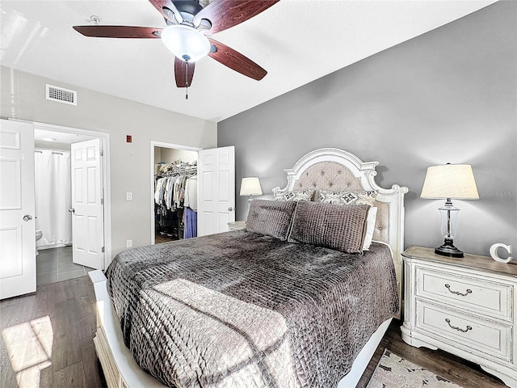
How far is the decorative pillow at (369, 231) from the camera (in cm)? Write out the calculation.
Edge pixels: (373, 206), (366, 250)
Actual span ~ 38.7 cm
Span in the image = sqrt((373 - 366)**2 + (250 - 206)**2) = 45 px
Focal length ~ 230 px
Depth = focal length * actual span / span in the image = 230 * 38.7 / 45 = 197.8 cm
